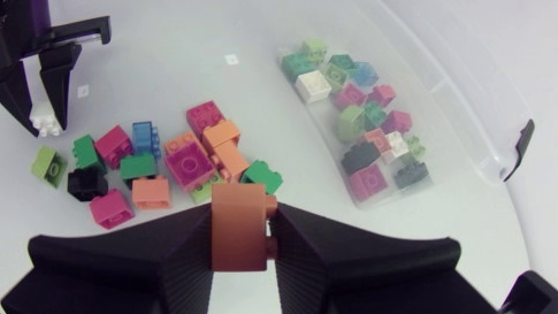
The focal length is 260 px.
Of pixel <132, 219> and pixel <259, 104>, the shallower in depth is pixel <132, 219>.
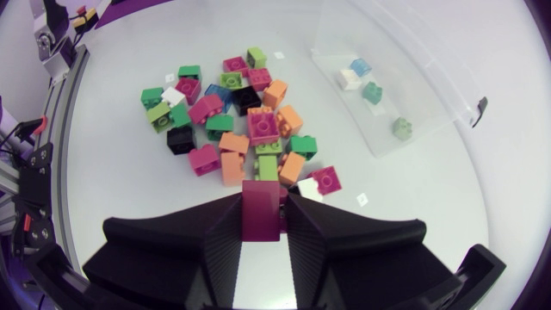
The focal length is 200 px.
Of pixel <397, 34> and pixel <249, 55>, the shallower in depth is pixel <397, 34>.
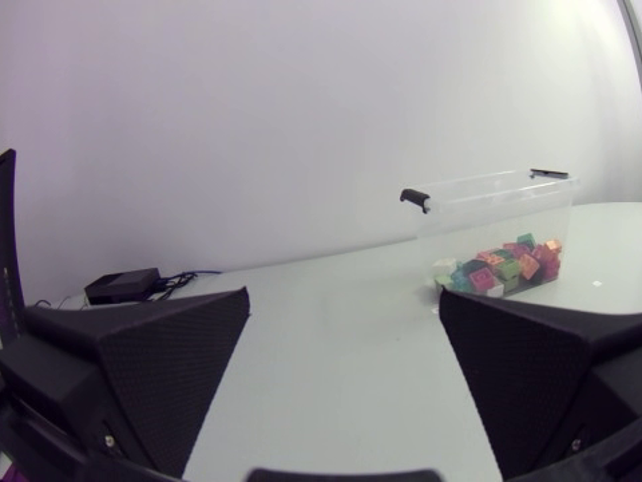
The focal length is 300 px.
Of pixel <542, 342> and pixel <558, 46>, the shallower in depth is pixel <542, 342>.
